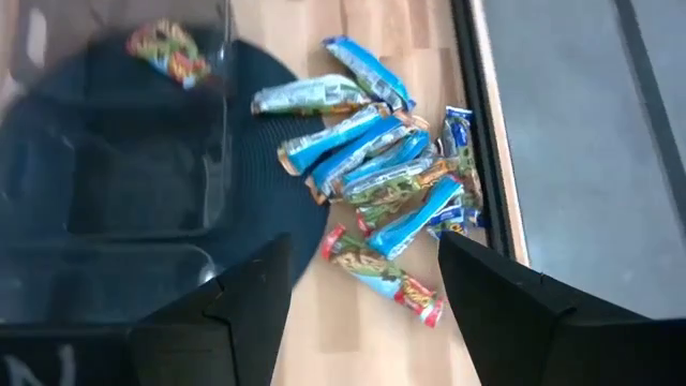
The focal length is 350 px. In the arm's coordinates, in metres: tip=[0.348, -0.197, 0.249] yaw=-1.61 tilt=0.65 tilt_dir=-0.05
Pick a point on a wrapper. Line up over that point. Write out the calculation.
Wrapper: pixel (346, 252)
Where the gripper would land: (349, 281)
Offset right in the picture ≈ -0.003 m
Offset up in the picture ≈ 0.027 m
Picture right, in the arm's axes = (cos(yaw), sin(yaw)) = (cos(-1.61), sin(-1.61)) = (-0.039, -0.999)
Picture up, in the arm's axes = (-sin(yaw), cos(yaw)) = (0.999, -0.039)
Move = offset right × picture right + offset up × picture up = -0.003 × (-0.039, -0.999) + 0.027 × (0.999, -0.039) = (0.027, 0.002) m
New position = tip + move = (0.348, -0.197) + (0.027, 0.002) = (0.375, -0.195) m
Distance to move = √(0.027² + 0.002²) = 0.027 m
Lined up before the move (within 0.02 m)? 0.027 ≥ 0.02, so no
